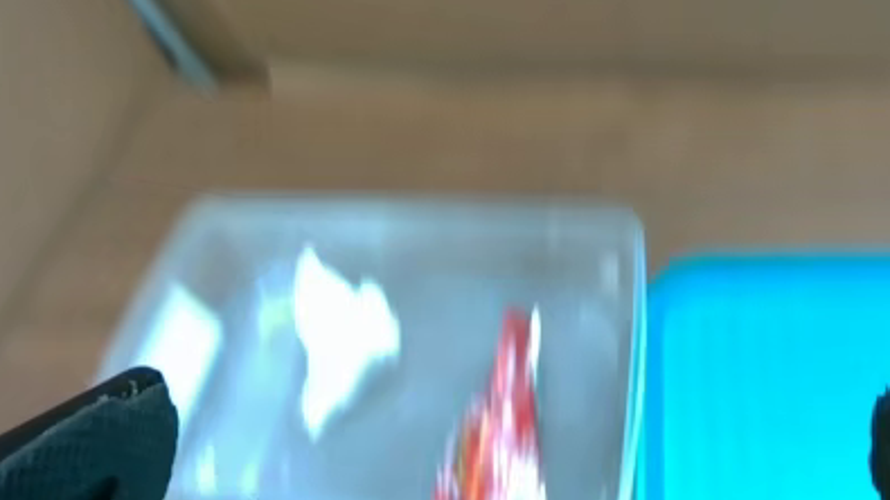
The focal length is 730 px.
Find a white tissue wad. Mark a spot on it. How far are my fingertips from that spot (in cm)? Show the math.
Where the fingertips would meet: pixel (519, 410), depth ~ 9.5 cm
White tissue wad: pixel (348, 325), depth ~ 48.9 cm
Forward = object depth - fingertip depth = 48.9 - 9.5 = 39.4 cm
Right of the fingertips ~ -11.9 cm
Down from the fingertips ~ 8.2 cm
Total distance = sqrt(forward**2 + right**2 + down**2) = sqrt(39.4**2 + (-11.9)**2 + 8.2**2) = 42.0 cm
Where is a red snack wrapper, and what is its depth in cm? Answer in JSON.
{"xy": [487, 483], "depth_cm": 43.1}
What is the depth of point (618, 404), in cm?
47.2
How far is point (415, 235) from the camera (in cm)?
49.7
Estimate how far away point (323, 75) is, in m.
0.784
